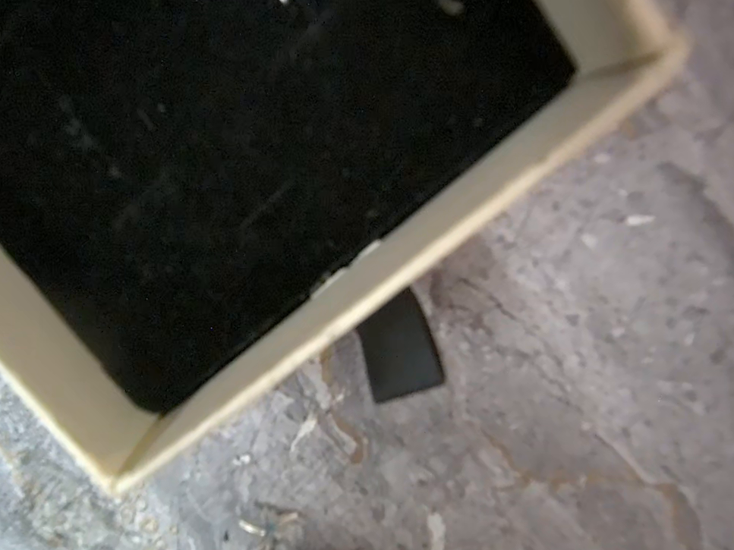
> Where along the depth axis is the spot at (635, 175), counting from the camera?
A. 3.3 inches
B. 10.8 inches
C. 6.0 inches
A. 3.3 inches
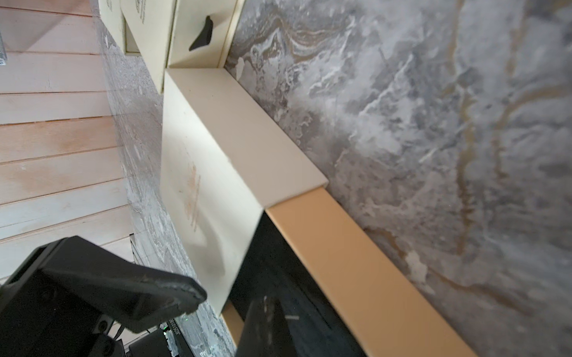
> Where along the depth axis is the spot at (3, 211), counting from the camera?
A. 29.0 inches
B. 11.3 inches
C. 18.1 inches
C. 18.1 inches
